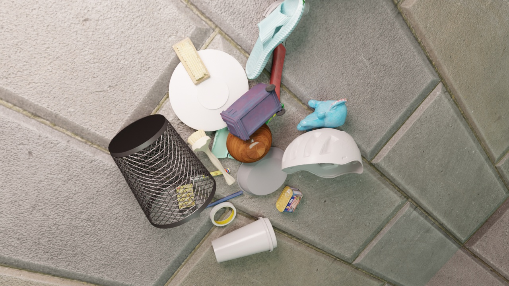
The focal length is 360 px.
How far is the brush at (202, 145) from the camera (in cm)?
109.9
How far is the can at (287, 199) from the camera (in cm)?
138.0
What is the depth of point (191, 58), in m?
0.93
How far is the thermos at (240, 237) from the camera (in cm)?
133.9
